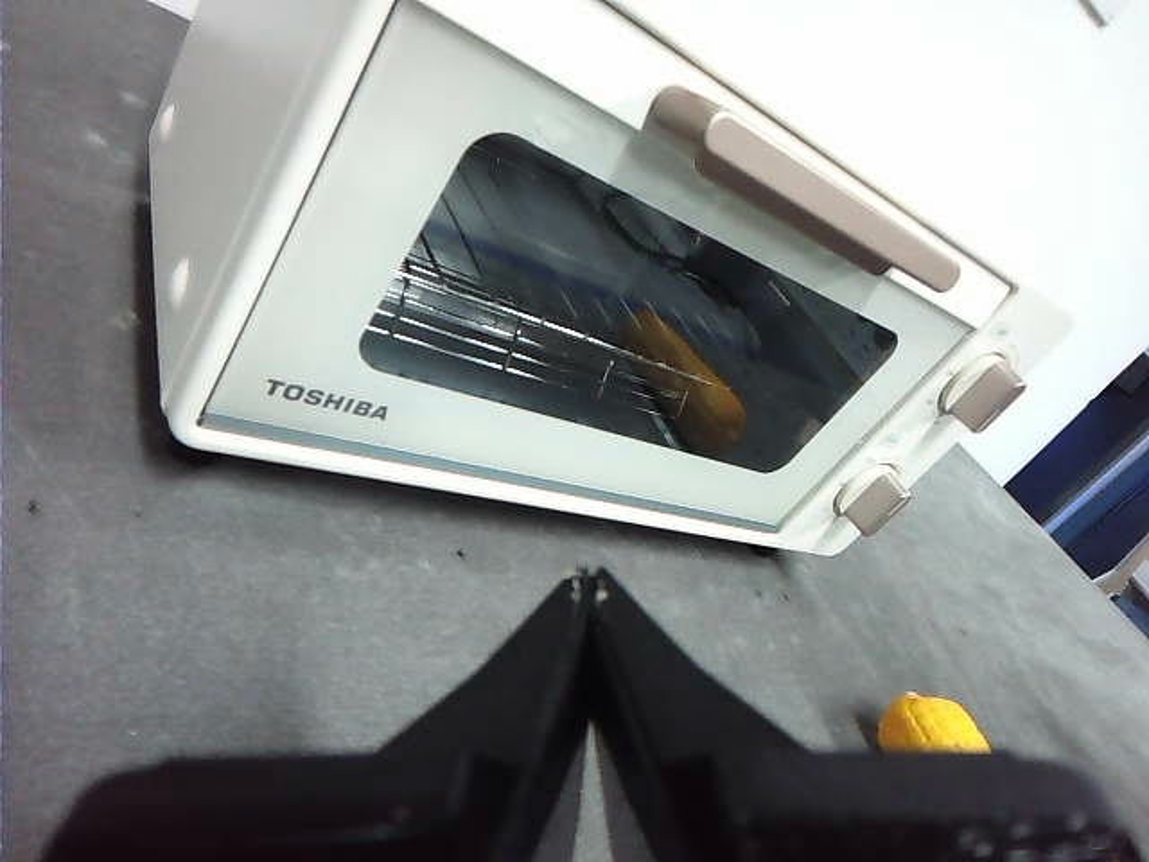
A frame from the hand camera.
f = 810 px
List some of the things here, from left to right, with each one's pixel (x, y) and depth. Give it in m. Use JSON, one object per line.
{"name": "white toaster oven", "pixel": [598, 117], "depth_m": 0.226}
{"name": "yellow toy", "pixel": [914, 722], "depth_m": 0.380}

